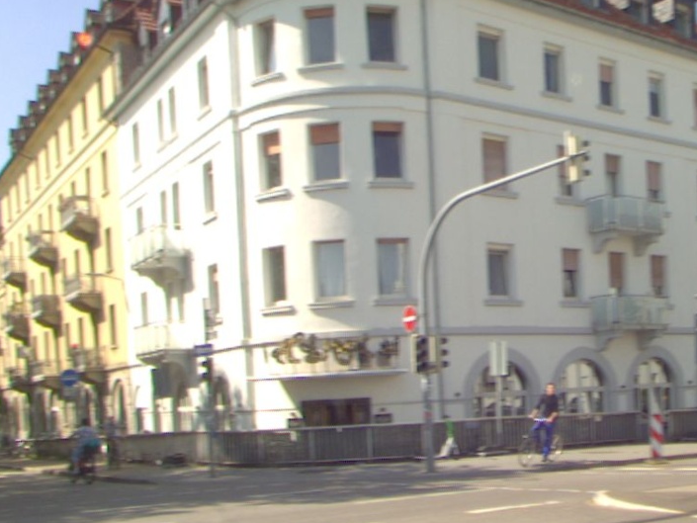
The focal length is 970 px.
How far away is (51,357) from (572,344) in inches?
1470

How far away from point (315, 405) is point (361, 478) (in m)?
8.47

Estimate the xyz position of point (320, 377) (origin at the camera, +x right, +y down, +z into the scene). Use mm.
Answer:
(-787, 3281, 28764)

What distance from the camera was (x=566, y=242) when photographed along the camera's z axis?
33.3 m

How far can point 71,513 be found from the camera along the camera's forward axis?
52.6 feet

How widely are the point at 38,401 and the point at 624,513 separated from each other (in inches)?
2315

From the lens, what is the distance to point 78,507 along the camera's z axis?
56.7 ft

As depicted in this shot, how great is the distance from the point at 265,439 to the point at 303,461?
1.22m

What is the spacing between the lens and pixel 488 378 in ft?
101

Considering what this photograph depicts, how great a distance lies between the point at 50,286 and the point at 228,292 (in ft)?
98.9

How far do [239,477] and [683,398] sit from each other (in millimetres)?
19847

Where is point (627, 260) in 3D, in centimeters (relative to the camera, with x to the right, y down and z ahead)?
(1023, -9, 3491)

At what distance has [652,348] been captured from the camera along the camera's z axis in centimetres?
3520

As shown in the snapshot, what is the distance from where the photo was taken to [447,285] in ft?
98.8

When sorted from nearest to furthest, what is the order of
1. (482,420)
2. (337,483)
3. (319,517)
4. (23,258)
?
1. (319,517)
2. (337,483)
3. (482,420)
4. (23,258)

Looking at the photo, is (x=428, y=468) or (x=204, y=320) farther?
(x=204, y=320)

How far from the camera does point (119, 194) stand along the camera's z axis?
150 ft

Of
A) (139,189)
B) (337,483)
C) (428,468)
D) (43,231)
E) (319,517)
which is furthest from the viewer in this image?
(43,231)

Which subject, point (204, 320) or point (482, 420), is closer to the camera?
point (482, 420)

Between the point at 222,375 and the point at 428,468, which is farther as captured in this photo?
the point at 222,375

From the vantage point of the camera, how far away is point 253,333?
31.6 metres

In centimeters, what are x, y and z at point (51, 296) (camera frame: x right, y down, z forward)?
(-1641, 205, 5744)

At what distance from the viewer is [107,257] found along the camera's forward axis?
47.9 metres
